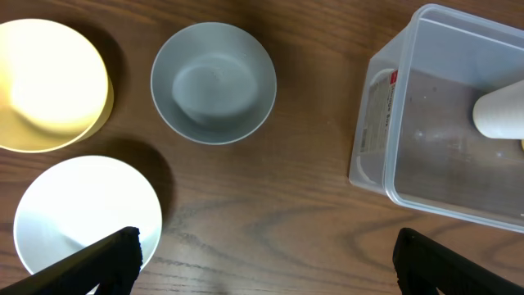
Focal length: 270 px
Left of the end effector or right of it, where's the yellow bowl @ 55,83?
left
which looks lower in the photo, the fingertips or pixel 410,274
pixel 410,274
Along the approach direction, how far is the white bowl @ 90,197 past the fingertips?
150 millimeters
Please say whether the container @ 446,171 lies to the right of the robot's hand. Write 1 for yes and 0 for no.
1
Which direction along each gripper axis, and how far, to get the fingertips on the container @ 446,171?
right by 235 millimeters, down by 104 millimeters, forward by 221 millimeters
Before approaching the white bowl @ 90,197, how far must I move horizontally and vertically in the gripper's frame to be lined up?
left by 178 millimeters, down by 94 millimeters
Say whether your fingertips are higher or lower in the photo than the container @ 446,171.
lower
